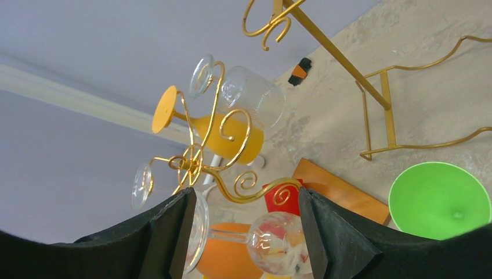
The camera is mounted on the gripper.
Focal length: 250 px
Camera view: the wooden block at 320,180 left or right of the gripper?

right

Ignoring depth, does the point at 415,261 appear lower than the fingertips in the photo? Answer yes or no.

Yes

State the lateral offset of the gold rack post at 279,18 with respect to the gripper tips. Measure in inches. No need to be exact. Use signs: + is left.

-1

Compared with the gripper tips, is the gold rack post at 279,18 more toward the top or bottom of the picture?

Top

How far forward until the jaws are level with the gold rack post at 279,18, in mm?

158

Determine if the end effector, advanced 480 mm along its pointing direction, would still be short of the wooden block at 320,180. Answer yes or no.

No

